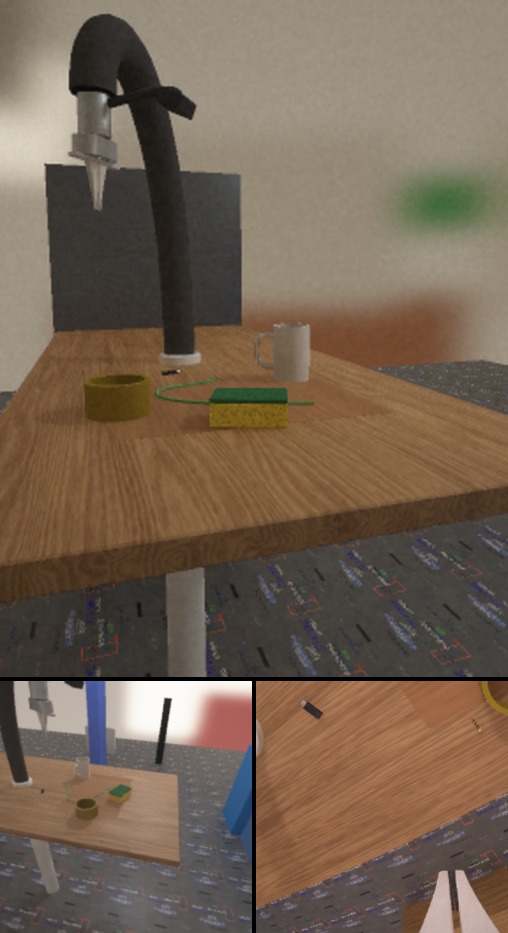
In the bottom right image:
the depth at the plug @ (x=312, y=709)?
Estimated at 439 mm.
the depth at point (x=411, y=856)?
Estimated at 1717 mm.
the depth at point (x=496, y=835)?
Estimated at 1566 mm.
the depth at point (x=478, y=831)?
Estimated at 1568 mm.
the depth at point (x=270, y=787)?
Estimated at 532 mm.
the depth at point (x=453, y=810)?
Estimated at 494 mm.
